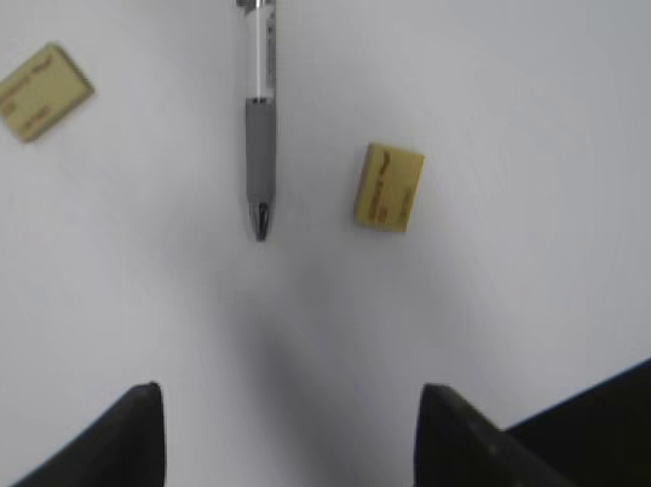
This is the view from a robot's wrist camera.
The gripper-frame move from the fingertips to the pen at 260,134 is zero inches left, two inches up and five inches forward.
